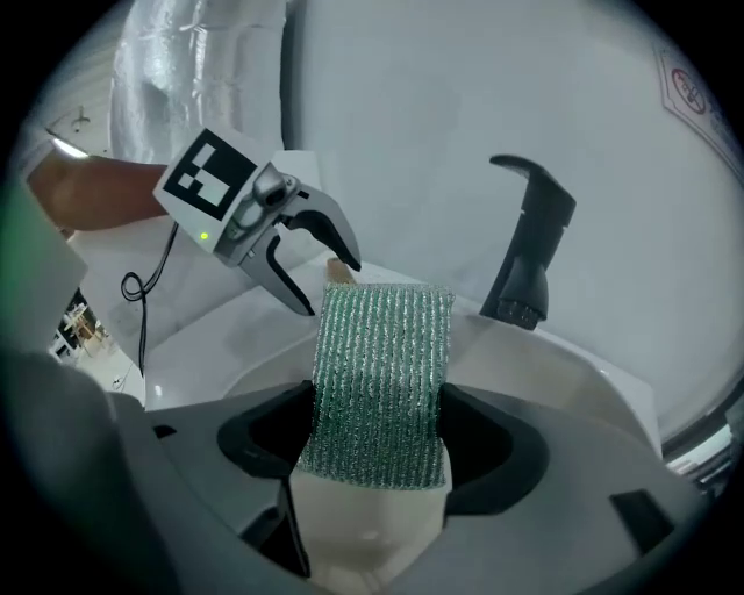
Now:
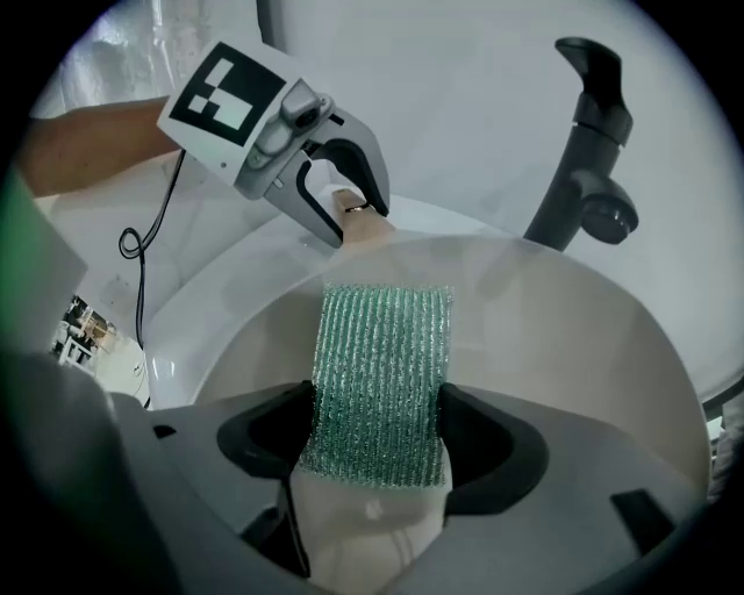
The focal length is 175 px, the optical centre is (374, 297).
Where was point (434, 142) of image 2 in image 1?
[410, 222]
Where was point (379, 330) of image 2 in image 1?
moved
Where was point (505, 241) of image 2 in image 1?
[458, 315]
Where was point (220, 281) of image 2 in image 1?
[219, 327]
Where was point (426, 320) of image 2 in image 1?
moved
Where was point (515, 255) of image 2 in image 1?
[468, 326]
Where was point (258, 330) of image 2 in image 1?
[252, 381]
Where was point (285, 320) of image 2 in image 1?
[273, 375]
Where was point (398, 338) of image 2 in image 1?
moved
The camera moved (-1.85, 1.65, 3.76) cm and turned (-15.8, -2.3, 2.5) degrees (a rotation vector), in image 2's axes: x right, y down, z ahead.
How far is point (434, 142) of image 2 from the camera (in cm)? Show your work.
Same point in image 1: (410, 222)
Lens distortion: too large to triangulate
Depth: about 18.2 cm
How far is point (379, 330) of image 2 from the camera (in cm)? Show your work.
Same point in image 1: it moved, so can't triangulate
Depth: about 9.7 cm
